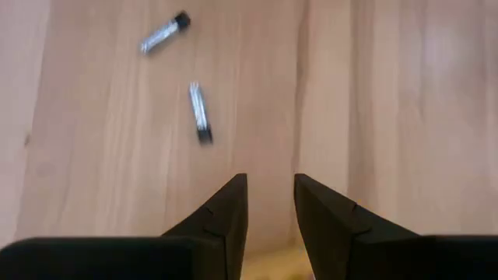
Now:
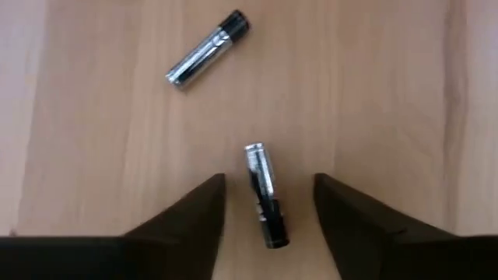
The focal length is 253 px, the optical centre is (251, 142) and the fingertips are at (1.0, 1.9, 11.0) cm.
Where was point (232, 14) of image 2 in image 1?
[180, 12]
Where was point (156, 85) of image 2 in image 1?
[131, 52]
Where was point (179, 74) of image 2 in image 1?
[147, 46]
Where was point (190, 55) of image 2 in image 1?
[154, 35]
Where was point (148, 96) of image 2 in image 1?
[125, 58]
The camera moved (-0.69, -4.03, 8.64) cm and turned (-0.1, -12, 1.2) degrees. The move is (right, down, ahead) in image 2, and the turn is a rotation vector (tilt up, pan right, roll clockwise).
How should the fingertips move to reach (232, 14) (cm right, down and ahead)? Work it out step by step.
Same point in image 1: (180, 12)
Lens distortion: small
Without the rotation = (180, 12) rotated by (0.1, 12, -1.2) degrees = (232, 17)
Shift in y = 17 - 14 = 3 px, too small to triangulate
Depth by eye ~ 10.7 cm
Right of the camera = (x - centre x) * depth / focal length = (232 - 251) * 10.7 / 253 = -0.8 cm
Down from the camera = (y - centre y) * depth / focal length = (14 - 142) * 10.7 / 253 = -5.4 cm
From the fingertips = (right, down, depth) - fingertips = (-0.8, -5.4, 10.7) - (1.0, 1.9, 11.0) = (-1.8, -7.3, -0.3) cm
Is that point where the fingertips would close? no
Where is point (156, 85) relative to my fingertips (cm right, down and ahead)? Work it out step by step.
Same point in image 1: (131, 52)
Lens distortion: small
Without the rotation = (131, 52) rotated by (0.1, 12, -1.2) degrees = (189, 60)
Shift in x = 189 - 156 = 33 px
Pixels from centre = 189 - 251 = -62 px
Depth = (focal length * move right - pixels from centre * move ahead) / shift = (253 * (-0.69) - (-62) * 8.64) / 33 = (-174.57 - (-535.68)) / 33 = 361.11 / 33 = 10.9 cm
Right of the camera = (x - centre x) * depth / focal length = (156 - 251) * 10.9 / 253 = -4.1 cm
Down from the camera = (y - centre y) * depth / focal length = (85 - 142) * 10.9 / 253 = -2.5 cm
From the fingertips = (right, down, depth) - fingertips = (-4.1, -2.5, 10.9) - (1.0, 1.9, 11.0) = (-5.1, -4.4, -0.1) cm
Is that point where the fingertips would close? no
